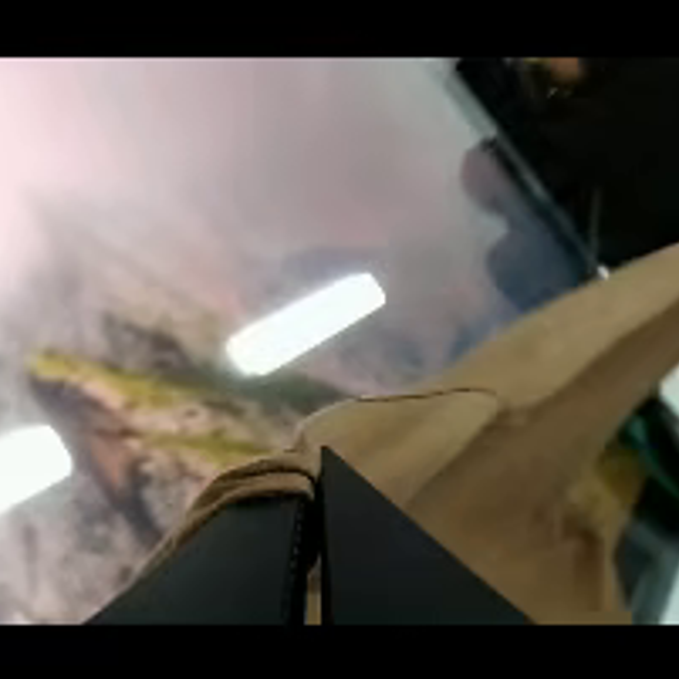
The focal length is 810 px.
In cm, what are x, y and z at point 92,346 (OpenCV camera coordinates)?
(-16.9, 0.5, 54.9)

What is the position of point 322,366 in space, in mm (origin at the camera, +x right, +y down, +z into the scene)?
(-15, 24, 708)

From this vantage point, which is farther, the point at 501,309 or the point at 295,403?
the point at 501,309

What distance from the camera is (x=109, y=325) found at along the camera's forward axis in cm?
56.8

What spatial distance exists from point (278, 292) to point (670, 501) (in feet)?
1.798

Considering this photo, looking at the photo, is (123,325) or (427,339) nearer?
(123,325)

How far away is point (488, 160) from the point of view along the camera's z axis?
117.3 centimetres

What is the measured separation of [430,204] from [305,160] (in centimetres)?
20.4

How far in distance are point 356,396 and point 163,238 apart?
216 millimetres

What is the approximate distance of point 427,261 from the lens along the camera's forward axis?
3.044 ft

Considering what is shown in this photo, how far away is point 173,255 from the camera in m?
0.652

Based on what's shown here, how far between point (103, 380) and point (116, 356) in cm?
2.4

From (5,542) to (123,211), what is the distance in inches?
11.53

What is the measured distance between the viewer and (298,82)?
92.0 centimetres

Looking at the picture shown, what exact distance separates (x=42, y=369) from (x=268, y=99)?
460 mm

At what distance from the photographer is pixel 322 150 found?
89.0cm

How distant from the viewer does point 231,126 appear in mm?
791

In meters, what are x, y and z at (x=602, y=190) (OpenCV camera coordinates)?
(0.555, -0.313, 1.737)

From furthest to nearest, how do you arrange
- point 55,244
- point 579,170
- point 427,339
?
1. point 579,170
2. point 427,339
3. point 55,244

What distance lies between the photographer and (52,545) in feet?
1.479

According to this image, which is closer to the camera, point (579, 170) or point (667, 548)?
point (667, 548)

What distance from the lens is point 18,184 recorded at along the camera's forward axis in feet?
1.858

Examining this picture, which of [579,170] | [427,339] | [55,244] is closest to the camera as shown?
[55,244]
